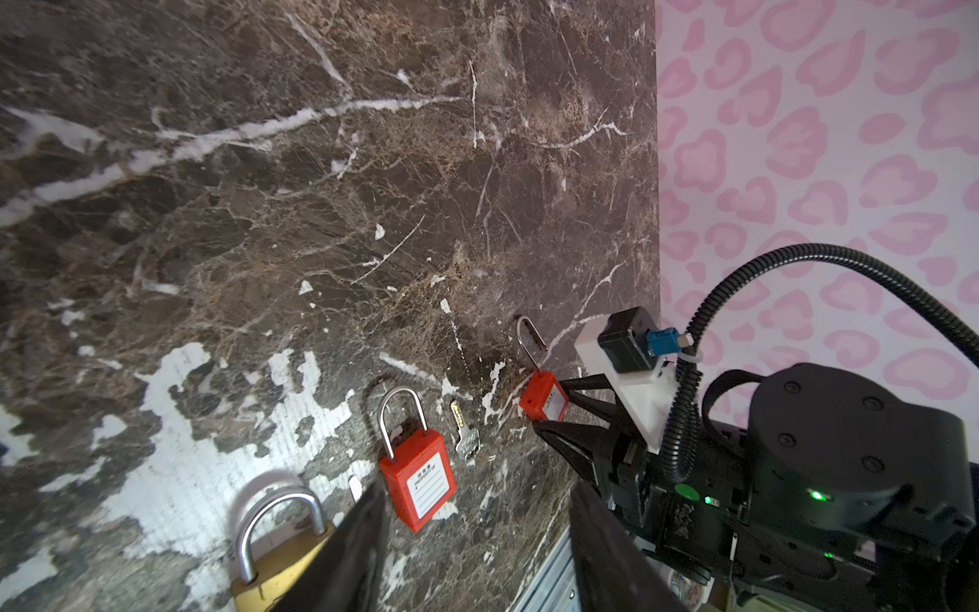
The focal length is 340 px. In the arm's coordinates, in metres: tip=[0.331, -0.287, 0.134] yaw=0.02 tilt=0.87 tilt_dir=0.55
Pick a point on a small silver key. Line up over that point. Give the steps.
Small silver key: pixel (467, 447)
Going straight down, the gripper lands at: (300, 397)
Offset right in the image: about 0.121 m
Offset up in the image: about -0.065 m
Image right, in the arm's axes = (cos(yaw), sin(yaw)) = (cos(0.02), sin(0.02)) = (1.000, 0.020)
Image up, in the arm's axes = (-sin(yaw), cos(yaw)) = (-0.020, 1.000)
Move = offset right * image right + offset up * image up = 0.121 * (1.000, 0.020) + (-0.065) * (-0.020, 1.000) = (0.122, -0.063) m
New position = tip + move = (0.331, -0.287) + (0.122, -0.063) = (0.453, -0.350) m
Distance to move = sqrt(0.122^2 + (-0.063)^2) = 0.137 m
Lined up before moving (within 0.02 m)? 0.137 >= 0.02, so no
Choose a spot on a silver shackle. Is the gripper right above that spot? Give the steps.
Silver shackle: pixel (293, 491)
Going straight down, the gripper lands at: (300, 397)
Offset right in the image: about -0.008 m
Offset up in the image: about -0.041 m
Image right, in the arm's axes = (cos(yaw), sin(yaw)) = (cos(0.02), sin(0.02)) = (1.000, 0.020)
Image up, in the arm's axes = (-sin(yaw), cos(yaw)) = (-0.020, 1.000)
Move = offset right * image right + offset up * image up = -0.008 * (1.000, 0.020) + (-0.041) * (-0.020, 1.000) = (-0.007, -0.041) m
New position = tip + move = (0.331, -0.287) + (-0.007, -0.041) = (0.324, -0.328) m
Distance to move = sqrt((-0.007)^2 + (-0.041)^2) = 0.042 m
Lined up (within 0.02 m)? 0.042 >= 0.02, so no
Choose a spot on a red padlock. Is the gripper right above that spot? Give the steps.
Red padlock: pixel (416, 468)
Going straight down, the gripper lands at: (300, 397)
Offset right in the image: about 0.059 m
Offset up in the image: about -0.051 m
Image right, in the arm's axes = (cos(yaw), sin(yaw)) = (cos(0.02), sin(0.02)) = (1.000, 0.020)
Image up, in the arm's axes = (-sin(yaw), cos(yaw)) = (-0.020, 1.000)
Move = offset right * image right + offset up * image up = 0.059 * (1.000, 0.020) + (-0.051) * (-0.020, 1.000) = (0.060, -0.050) m
New position = tip + move = (0.331, -0.287) + (0.060, -0.050) = (0.391, -0.337) m
Distance to move = sqrt(0.060^2 + (-0.050)^2) = 0.078 m
Lined up (within 0.02 m)? 0.078 >= 0.02, so no
